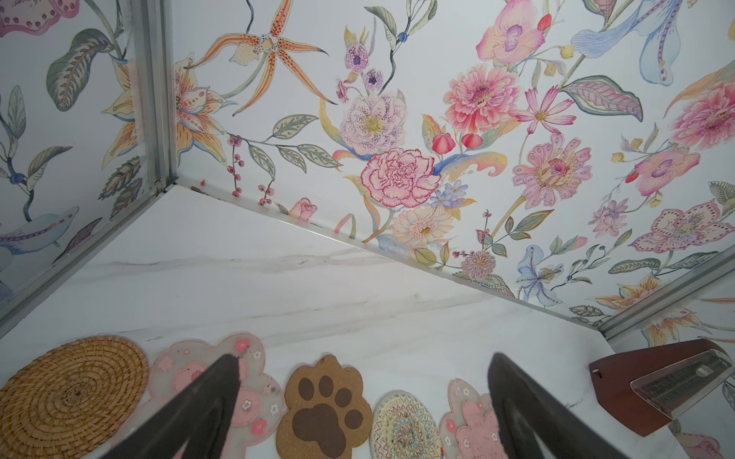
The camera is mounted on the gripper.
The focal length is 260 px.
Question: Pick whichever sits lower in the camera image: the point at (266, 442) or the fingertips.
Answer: In the camera image, the point at (266, 442) appears lower than the fingertips.

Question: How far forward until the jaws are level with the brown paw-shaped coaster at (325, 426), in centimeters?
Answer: About 11.3 centimeters.

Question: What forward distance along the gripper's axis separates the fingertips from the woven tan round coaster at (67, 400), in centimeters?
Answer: Close to 9.0 centimeters.

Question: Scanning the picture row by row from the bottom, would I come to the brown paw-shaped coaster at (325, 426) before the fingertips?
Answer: Yes.

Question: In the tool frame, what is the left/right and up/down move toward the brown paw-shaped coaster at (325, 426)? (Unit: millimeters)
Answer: The in-plane displacement from the gripper axis to the brown paw-shaped coaster at (325, 426) amounts to 43 millimeters to the left and 254 millimeters down.

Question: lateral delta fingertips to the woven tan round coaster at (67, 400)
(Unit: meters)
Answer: For the woven tan round coaster at (67, 400): 0.279 meters to the left.

